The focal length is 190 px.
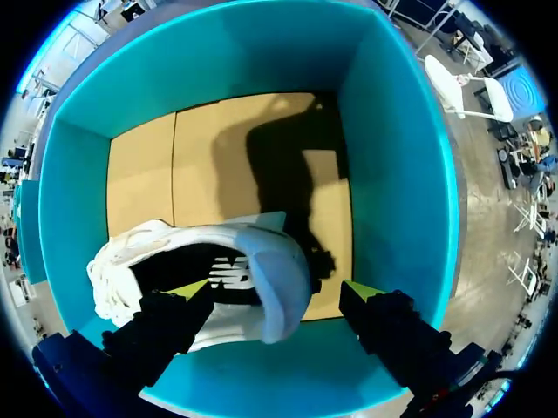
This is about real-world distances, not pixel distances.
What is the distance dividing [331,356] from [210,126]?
28.1cm

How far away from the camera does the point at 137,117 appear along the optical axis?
175 millimetres

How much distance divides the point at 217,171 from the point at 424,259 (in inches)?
8.07

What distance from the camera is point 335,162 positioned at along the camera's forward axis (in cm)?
19.3

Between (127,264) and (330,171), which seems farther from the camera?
(330,171)

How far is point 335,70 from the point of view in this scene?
0.146m

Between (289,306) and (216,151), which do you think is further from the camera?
(216,151)

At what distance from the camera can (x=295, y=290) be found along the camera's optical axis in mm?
88

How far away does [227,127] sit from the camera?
0.637ft

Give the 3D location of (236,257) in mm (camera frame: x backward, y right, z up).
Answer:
(-152, -35, -38)

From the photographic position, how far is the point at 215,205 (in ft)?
0.640

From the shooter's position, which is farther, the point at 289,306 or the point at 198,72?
the point at 198,72

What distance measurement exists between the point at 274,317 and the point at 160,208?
19.4 centimetres

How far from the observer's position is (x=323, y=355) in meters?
0.133

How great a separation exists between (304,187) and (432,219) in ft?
0.443

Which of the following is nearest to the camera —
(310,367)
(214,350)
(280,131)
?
(310,367)

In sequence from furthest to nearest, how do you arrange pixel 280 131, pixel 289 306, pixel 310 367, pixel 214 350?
pixel 280 131 → pixel 214 350 → pixel 310 367 → pixel 289 306

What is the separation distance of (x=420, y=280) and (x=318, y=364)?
4.54 inches

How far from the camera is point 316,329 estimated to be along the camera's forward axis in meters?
0.178

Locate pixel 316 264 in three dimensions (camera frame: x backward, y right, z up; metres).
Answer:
(-0.194, 0.042, -0.056)

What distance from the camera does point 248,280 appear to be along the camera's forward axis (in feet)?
0.491

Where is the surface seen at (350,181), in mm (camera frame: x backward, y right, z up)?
(-189, 81, 35)

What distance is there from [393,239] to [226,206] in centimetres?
16.4
